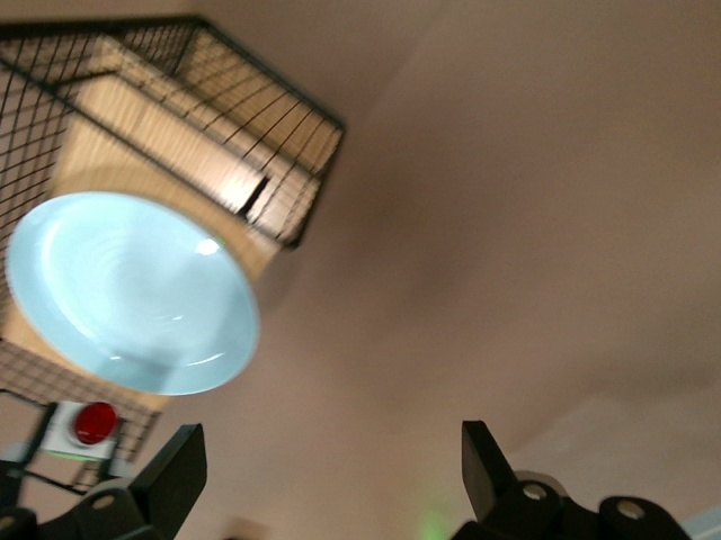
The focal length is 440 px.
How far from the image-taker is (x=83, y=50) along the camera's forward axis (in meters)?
0.246

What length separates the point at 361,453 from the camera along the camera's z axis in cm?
68.8

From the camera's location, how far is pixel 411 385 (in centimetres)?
59.7

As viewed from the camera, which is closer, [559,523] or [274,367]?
[559,523]

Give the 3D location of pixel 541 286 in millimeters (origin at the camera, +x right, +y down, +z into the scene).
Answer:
(206, 17, 503)

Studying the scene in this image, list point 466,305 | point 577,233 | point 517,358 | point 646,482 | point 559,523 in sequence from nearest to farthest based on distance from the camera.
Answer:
point 559,523 < point 577,233 < point 466,305 < point 517,358 < point 646,482

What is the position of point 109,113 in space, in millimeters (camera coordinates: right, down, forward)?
(-157, -99, 268)

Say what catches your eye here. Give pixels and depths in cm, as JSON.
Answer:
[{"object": "plate", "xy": [125, 293], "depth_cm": 34.1}]

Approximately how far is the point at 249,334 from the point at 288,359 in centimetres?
25.3

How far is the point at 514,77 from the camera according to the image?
0.386 m

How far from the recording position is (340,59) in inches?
15.26

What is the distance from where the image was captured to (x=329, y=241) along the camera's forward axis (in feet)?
1.603

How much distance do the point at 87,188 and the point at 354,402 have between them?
0.445 meters

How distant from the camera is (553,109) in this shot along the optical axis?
1.306ft

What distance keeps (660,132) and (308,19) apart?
0.338 meters

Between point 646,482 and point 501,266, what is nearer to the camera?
point 501,266

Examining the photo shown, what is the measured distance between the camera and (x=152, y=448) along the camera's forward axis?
725 mm

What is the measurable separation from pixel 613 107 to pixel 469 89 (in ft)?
0.435
